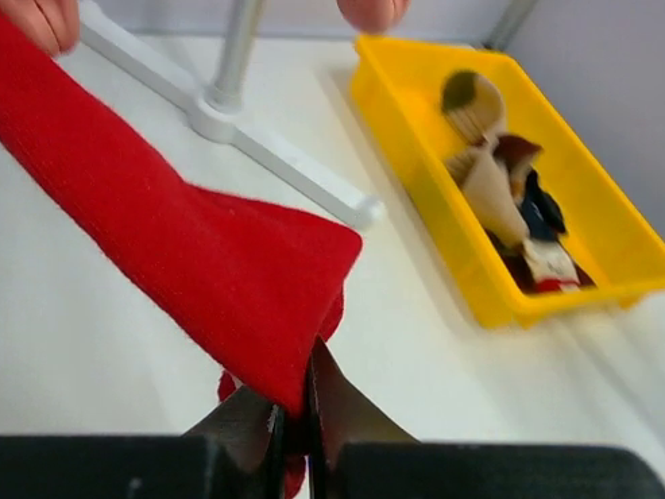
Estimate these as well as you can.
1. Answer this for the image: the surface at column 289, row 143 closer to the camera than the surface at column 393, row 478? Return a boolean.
false
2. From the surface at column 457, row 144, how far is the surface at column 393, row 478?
0.659 m
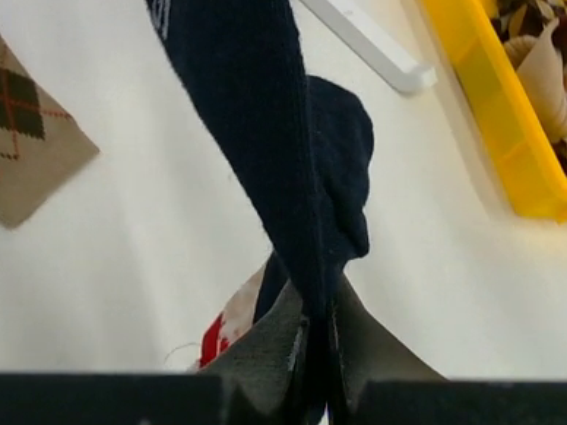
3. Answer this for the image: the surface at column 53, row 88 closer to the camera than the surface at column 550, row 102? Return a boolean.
true
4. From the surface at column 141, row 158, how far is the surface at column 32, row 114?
0.064 m
